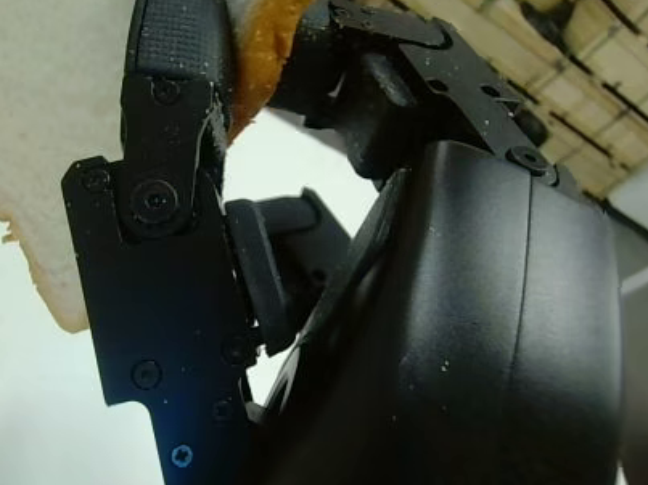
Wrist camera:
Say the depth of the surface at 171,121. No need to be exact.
3 inches
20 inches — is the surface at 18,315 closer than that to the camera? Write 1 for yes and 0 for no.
1
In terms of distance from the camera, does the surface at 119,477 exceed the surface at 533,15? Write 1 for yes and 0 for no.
0
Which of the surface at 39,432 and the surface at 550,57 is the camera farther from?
The surface at 550,57
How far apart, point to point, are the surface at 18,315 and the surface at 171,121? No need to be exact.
9 inches
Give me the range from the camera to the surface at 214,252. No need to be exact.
3 inches
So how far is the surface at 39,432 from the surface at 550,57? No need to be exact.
134 inches
